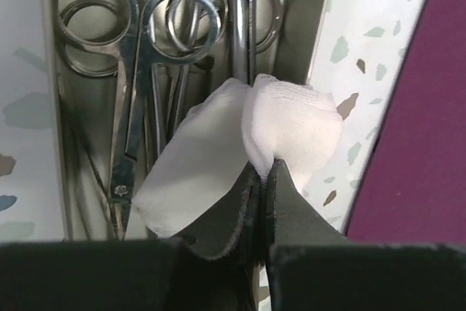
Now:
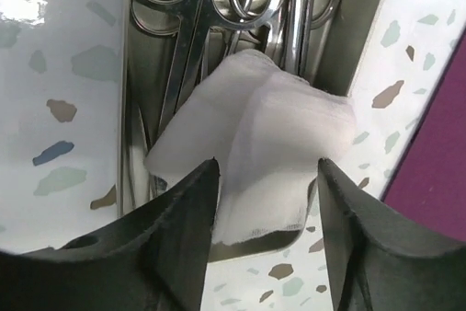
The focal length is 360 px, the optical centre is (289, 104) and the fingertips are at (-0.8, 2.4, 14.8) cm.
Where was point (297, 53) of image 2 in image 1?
[245, 79]
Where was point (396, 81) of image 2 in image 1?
[351, 94]
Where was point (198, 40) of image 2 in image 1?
[141, 78]
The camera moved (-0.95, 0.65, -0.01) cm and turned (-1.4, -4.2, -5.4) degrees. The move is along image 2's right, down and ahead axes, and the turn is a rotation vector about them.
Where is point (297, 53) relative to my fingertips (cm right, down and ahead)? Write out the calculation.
Match in image 1: (245, 79)
Lens distortion: small
With the camera's turn undone = (245, 79) rotated by (1.4, 4.2, 5.4) degrees = (274, 68)
Parallax in x = 274 - 297 = -23 px
Pixels from centre = 274 - 289 = -15 px
Depth = (focal length * move right - pixels from centre * move ahead) / parallax = (360 * (-0.95) - (-15) * (-0.01)) / (-23) = (-342 - 0.15) / (-23) = -342.15 / (-23) = 14.9 cm
Right of the camera = (x - centre x) * depth / focal length = (297 - 289) * 14.9 / 360 = 0.3 cm
Down from the camera = (y - centre y) * depth / focal length = (53 - 104) * 14.9 / 360 = -2.1 cm
From the fingertips = (right, down, depth) - fingertips = (0.3, -2.1, 14.9) - (-0.8, 2.4, 14.8) = (1.1, -4.5, 0.1) cm
Between the fingers? no
